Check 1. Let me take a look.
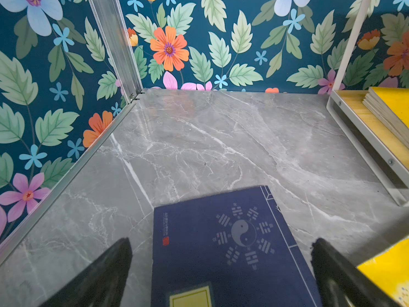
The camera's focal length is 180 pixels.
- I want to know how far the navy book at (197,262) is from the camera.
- 158 millimeters
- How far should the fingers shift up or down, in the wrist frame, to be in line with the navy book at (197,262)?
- down by 68 millimeters
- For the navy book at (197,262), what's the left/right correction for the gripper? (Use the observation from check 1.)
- left by 20 millimeters
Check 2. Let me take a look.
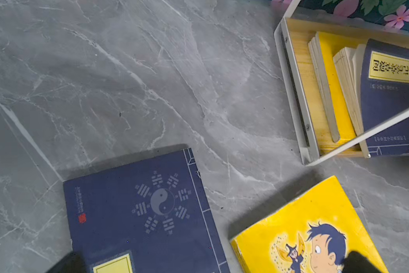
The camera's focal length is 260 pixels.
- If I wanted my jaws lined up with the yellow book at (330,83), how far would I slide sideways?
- right by 150 millimeters
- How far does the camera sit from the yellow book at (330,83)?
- 333 millimeters
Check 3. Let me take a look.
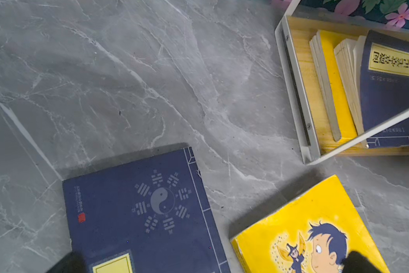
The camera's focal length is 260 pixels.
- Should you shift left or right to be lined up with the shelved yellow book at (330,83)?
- right
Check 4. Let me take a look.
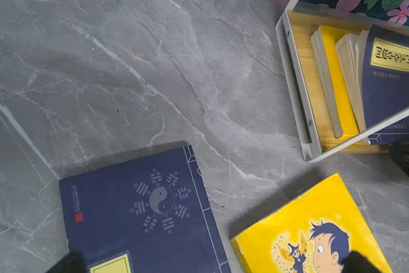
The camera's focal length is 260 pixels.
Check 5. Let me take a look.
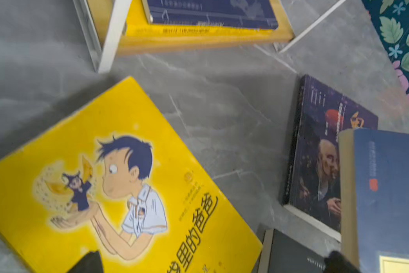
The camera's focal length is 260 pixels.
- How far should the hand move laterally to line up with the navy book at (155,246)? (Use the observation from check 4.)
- left by 53 millimeters
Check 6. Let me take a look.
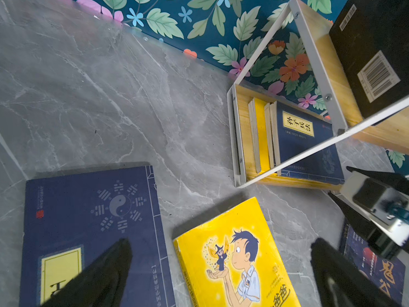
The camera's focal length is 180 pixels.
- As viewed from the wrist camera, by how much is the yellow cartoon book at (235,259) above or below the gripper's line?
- down by 173 millimeters
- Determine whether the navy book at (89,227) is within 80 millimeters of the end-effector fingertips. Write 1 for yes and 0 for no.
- 0
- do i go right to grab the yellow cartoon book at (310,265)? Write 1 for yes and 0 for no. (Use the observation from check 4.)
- 1
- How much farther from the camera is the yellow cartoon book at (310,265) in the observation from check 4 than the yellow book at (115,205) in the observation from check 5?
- 55 millimeters
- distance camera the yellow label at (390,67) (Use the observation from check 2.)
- 336 millimeters
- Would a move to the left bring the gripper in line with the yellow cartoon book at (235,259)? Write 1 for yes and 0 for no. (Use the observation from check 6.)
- 0
